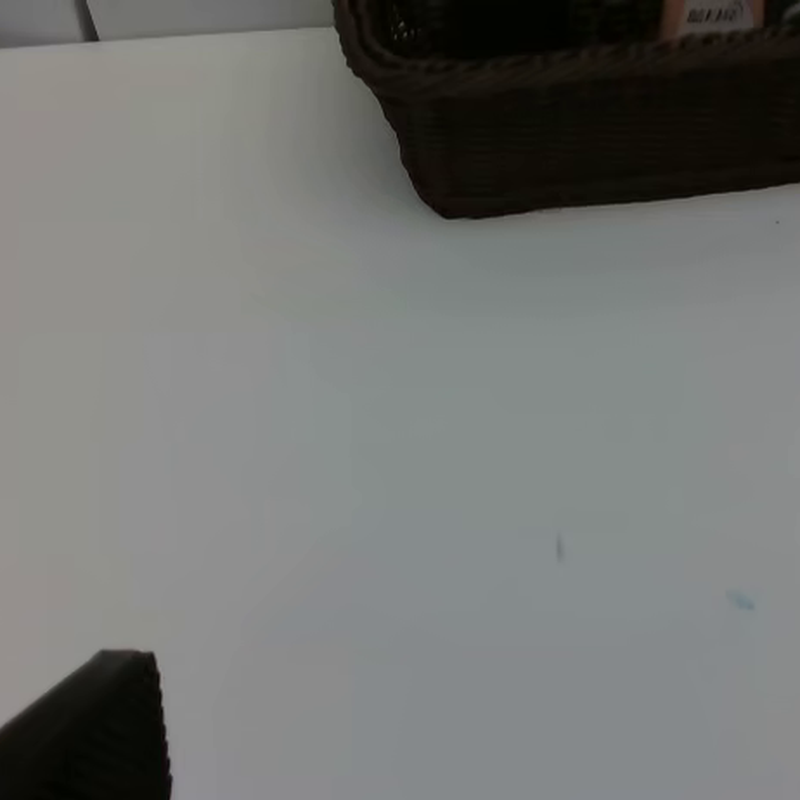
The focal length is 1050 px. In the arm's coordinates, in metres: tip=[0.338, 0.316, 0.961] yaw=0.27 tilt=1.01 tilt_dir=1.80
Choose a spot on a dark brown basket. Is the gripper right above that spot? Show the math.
Dark brown basket: pixel (636, 120)
Where the gripper would land: below the picture
Error right in the picture ≈ 0.088 m
Error up in the picture ≈ 0.347 m
Picture right, in the arm's axes = (cos(yaw), sin(yaw)) = (cos(0.27), sin(0.27)) = (0.964, 0.267)
Picture up, in the arm's axes = (-sin(yaw), cos(yaw)) = (-0.267, 0.964)
Move = error right × picture right + error up × picture up = 0.088 × (0.964, 0.267) + 0.347 × (-0.267, 0.964) = (-0.008, 0.358) m
Goal = tip + move = (0.338, 0.316) + (-0.008, 0.358) = (0.330, 0.674) m
Distance to move = √((-0.008)² + 0.358²) = 0.358 m
Lined up (within 0.02 m)? 0.358 ≥ 0.02, so no
